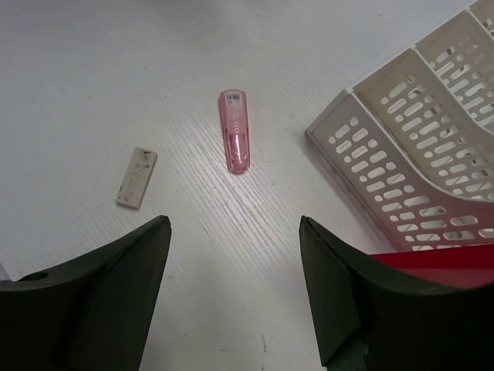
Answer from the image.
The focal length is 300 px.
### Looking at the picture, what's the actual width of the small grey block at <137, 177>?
roughly 23 millimetres

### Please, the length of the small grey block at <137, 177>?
About 56 millimetres.

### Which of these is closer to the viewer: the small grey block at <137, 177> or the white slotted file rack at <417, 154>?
The small grey block is in front.

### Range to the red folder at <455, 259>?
155 millimetres.

